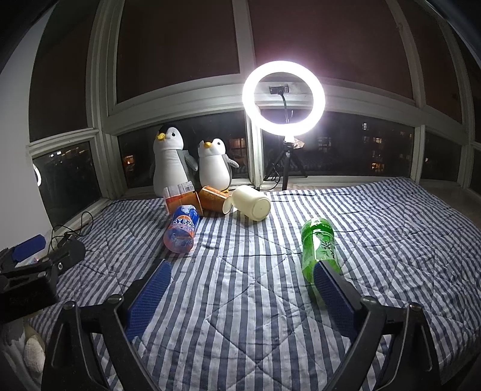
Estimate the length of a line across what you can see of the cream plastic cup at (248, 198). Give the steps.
Real size: about 7.3 cm
Opposite edges: (245, 214), (251, 187)
Size in the image = sqrt((251 - 245)^2 + (214 - 187)^2) = 28 px
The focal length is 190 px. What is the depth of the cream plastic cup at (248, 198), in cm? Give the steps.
Depth = focal length * real size / size in the image = 190 * 7.3 / 28 = 49.5 cm
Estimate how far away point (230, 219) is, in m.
0.50
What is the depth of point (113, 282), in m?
0.29
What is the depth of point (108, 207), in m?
0.65
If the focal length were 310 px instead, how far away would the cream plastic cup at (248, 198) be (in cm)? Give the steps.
Depth = focal length * real size / size in the image = 310 * 7.3 / 28 = 80.8 cm
